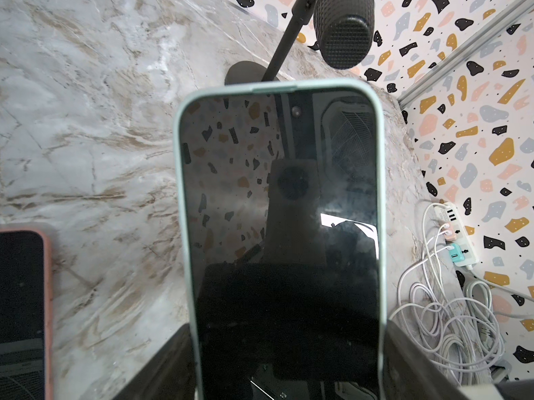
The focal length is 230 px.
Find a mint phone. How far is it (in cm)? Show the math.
Position in the image: (279, 156)
Endpoints: (183, 245), (384, 238)
Size in the image = √((384 - 183)² + (245 - 238)²) = 201 px
True size ≈ 7.2 cm
Distance = focal length · true size / size in the image = 230 · 7.2 / 201 = 8.2 cm
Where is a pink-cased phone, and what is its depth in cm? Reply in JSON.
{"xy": [23, 228], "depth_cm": 18.2}
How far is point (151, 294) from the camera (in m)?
0.21
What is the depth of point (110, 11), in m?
0.28
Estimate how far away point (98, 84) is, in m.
0.25
